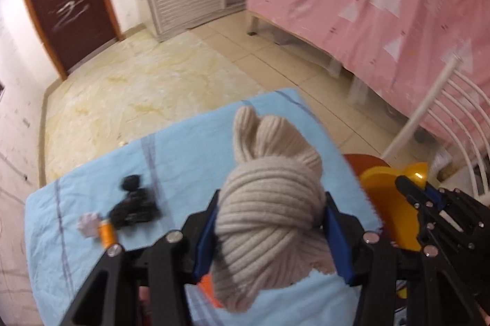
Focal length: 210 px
**I'm about to grab the cream knitted garment located at column 272, row 198. How wide is it in centimeters?**
roughly 5.5 cm

**What distance is the light blue cloth located at column 300, row 325 from the camera at in centimeters?**
roughly 16.6 cm

**please estimate depth for the cream knitted garment located at column 272, row 198
Report lengths in centimeters.**
roughly 9.3 cm

